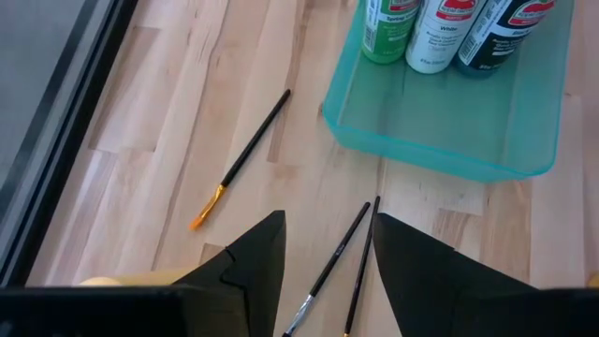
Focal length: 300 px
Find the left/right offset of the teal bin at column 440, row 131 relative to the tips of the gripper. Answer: Estimate: 13.2 centimetres to the right.
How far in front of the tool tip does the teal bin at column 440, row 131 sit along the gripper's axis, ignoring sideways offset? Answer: Estimated 21.2 centimetres.
